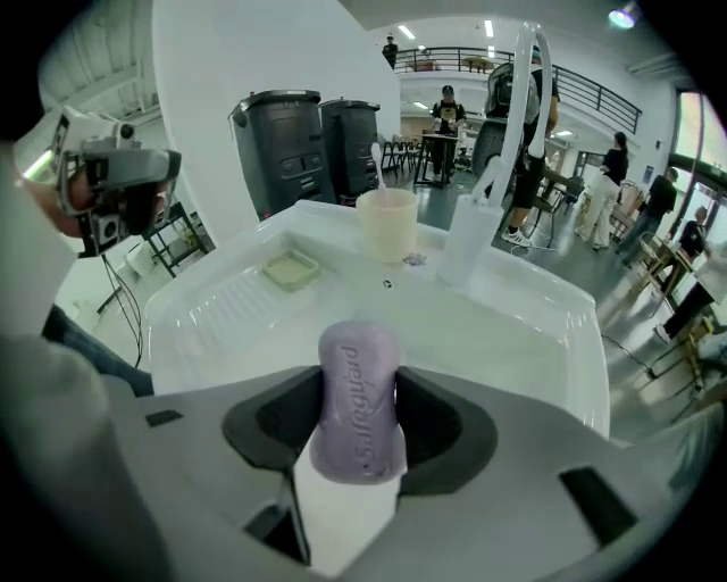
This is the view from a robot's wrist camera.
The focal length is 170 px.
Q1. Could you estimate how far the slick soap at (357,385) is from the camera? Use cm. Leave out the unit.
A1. 8.1

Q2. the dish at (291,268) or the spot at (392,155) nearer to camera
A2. dish at (291,268)

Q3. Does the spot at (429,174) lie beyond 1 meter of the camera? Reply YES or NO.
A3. YES

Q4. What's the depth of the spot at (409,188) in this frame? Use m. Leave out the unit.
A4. 2.222

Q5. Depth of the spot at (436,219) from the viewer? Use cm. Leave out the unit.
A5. 149.3

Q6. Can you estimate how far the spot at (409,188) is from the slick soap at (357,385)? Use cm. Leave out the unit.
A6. 267.2

